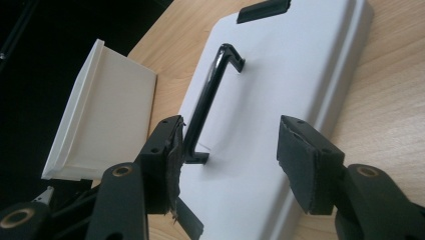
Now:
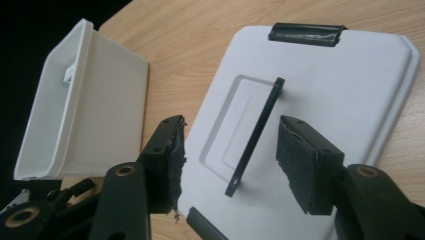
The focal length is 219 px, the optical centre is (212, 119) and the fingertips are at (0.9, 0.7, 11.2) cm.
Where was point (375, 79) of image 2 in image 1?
[320, 30]
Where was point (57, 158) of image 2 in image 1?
[63, 150]
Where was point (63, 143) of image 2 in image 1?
[70, 136]
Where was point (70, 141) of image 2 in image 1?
[77, 137]
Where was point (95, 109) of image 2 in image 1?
[102, 110]
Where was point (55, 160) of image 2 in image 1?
[61, 152]
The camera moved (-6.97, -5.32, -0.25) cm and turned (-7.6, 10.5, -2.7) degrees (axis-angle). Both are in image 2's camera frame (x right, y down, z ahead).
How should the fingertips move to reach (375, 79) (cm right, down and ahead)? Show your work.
Match in image 1: (320, 30)
Lens distortion: small
Corrected for the turn = (320, 30) rotated by (7.6, -10.5, 2.7) degrees = (283, 6)
Parallax in x = 283 - 375 = -92 px
Pixels from centre = 283 - 212 = 71 px
Depth = (focal length × move right - pixels from centre × move ahead) / parallax = (219 × (-6.97) - 71 × (-0.25)) / (-92) = (-1526.43 - (-17.75)) / (-92) = -1508.68 / (-92) = 16.4 cm
Right of the camera ≈ 12.4 cm
Down from the camera ≈ -3.1 cm
From the fingertips = (right, down, depth) - fingertips = (12.4, -3.1, 16.4) - (0.9, 0.7, 11.2) = (11.5, -3.8, 5.2) cm
Between the fingers? no
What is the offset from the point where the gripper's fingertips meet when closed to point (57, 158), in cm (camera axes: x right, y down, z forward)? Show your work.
Match in image 1: (63, 150)
Lens distortion: small
Corrected for the turn = (63, 150) rotated by (7.6, -10.5, 2.7) degrees = (-4, 114)
Parallax in x = -4 - 57 = -61 px
Pixels from centre = -4 - 212 = -216 px
Depth = (focal length × move right - pixels from centre × move ahead) / parallax = (219 × (-6.97) - (-216) × (-0.25)) / (-61) = (-1526.43 - 54) / (-61) = -1580.43 / (-61) = 25.9 cm
Right of the camera ≈ -18.5 cm
Down from the camera ≈ 4.7 cm
From the fingertips = (right, down, depth) - fingertips = (-18.5, 4.7, 25.9) - (0.9, 0.7, 11.2) = (-19.4, 4.0, 14.7) cm
Between the fingers? no
